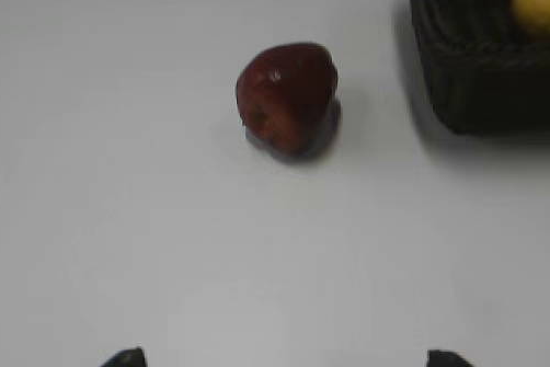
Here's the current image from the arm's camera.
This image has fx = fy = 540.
If something struck the basket at (515, 93) on its left as seen in the photo, would the basket at (515, 93) move toward the middle or the edge of the frame? -> The edge
Suppose the planner flips the frame vertically. Which side, left or right, holds the basket at (515, 93)? -> Right
